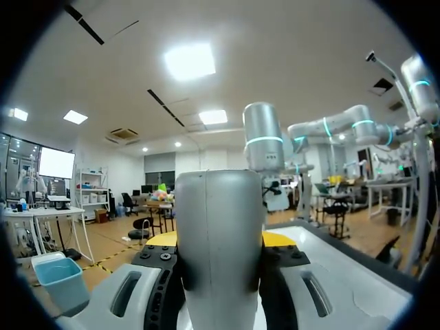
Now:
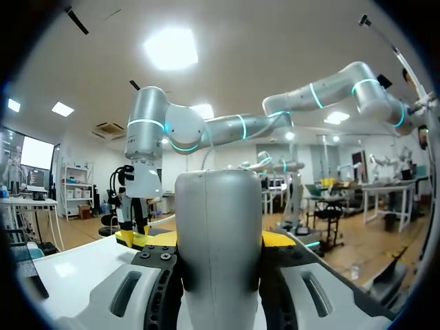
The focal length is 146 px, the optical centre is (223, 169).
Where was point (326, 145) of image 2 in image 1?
[333, 144]
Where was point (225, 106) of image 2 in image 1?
[238, 110]
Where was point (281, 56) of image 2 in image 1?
[291, 66]
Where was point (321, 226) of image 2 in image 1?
[329, 221]
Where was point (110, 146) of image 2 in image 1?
[123, 150]
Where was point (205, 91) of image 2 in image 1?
[220, 98]
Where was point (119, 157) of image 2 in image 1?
[133, 160]
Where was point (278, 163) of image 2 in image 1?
[291, 166]
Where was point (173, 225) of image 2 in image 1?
hidden
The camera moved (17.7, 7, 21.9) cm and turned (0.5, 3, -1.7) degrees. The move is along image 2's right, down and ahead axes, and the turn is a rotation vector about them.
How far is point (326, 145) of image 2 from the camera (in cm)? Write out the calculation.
In image 1: (333, 144)
Lens distortion: too large to triangulate
Depth by eye ≈ 389.0 cm
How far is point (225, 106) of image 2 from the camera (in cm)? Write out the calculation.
In image 1: (238, 110)
Lens distortion: too large to triangulate
Depth by eye ≈ 288.8 cm
